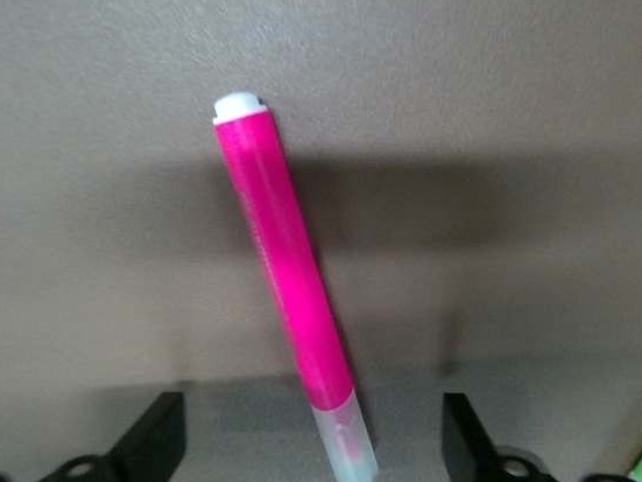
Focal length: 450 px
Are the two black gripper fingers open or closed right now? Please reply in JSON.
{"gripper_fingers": "open"}
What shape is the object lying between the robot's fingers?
It is a long, straight, slender cylinder.
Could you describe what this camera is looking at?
A bright pink marker with a white end and a translucent whitish end rests against a plain, greyish-beige surface crossed by soft shadows. Two black gripper fingers reach in from the bottom, and a bit of something green shows at the lower right edge.
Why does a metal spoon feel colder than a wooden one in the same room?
Metal conducts heat away from your hand faster than wood does.
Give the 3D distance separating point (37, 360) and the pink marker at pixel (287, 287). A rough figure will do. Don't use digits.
ninety-three millimetres
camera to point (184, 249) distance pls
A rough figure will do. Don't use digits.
one hundred forty-seven millimetres
